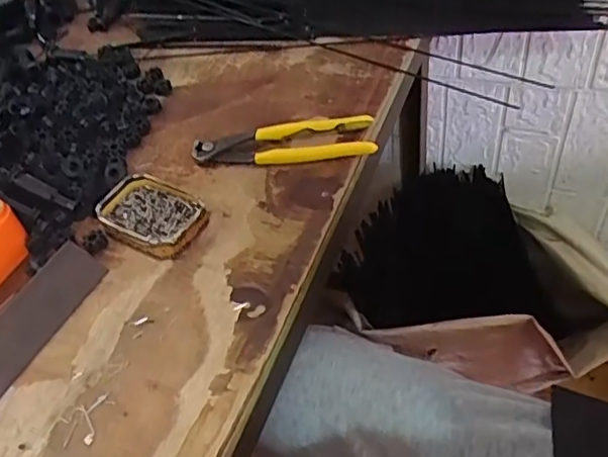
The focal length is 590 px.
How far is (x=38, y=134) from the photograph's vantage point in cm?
56.4

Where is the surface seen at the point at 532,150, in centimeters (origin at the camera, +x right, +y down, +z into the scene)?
(30.0, -10.3, 76.8)

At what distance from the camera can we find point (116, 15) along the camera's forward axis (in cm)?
73.3

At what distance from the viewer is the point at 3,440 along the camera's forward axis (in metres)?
0.384

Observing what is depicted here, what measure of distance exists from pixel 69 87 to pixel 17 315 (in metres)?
0.289

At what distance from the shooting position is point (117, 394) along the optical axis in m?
0.398

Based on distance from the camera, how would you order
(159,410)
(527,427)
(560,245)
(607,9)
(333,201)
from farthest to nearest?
(560,245) > (607,9) > (333,201) > (527,427) > (159,410)

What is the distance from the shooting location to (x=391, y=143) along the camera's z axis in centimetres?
85.3

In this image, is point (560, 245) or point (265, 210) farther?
point (560, 245)

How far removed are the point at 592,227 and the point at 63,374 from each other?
2.308ft

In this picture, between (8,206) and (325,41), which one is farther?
(325,41)

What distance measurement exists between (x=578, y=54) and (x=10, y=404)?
64.1cm

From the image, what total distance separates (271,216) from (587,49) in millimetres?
411

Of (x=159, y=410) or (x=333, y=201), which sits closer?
(x=159, y=410)

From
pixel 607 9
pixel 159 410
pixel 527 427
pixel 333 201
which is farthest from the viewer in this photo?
pixel 607 9

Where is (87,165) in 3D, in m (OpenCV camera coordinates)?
(-0.196, -0.057, 0.531)

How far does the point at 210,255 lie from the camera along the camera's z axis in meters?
0.470

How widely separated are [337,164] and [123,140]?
213 mm

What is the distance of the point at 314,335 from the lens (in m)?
0.483

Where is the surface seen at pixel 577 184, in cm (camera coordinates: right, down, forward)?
(37.1, -6.0, 79.6)

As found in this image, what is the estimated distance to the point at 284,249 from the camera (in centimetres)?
45.9

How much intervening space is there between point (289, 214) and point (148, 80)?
0.849 ft

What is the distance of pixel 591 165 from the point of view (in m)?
0.769
